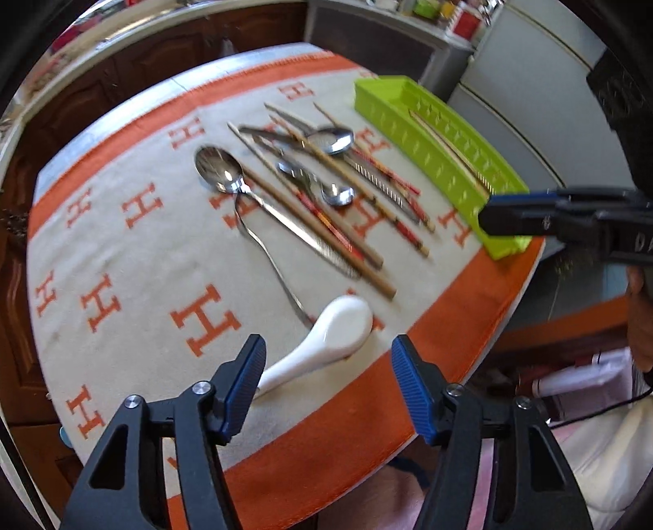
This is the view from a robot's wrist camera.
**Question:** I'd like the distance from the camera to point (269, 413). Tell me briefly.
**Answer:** In camera coordinates, point (269, 413) has a depth of 16.5 cm.

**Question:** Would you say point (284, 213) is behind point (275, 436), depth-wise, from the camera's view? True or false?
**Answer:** true

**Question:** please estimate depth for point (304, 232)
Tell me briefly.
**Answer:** Judging by eye, point (304, 232) is 21.8 cm from the camera.

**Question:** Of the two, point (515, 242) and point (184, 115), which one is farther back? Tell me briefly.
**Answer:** For point (515, 242) versus point (184, 115), the deeper object is point (184, 115).

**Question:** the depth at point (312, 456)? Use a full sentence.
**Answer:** Seen from the camera, point (312, 456) lies at a depth of 15.7 cm.

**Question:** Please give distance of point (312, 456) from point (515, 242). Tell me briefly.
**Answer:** Straight-line distance, point (312, 456) to point (515, 242): 27.3 cm.

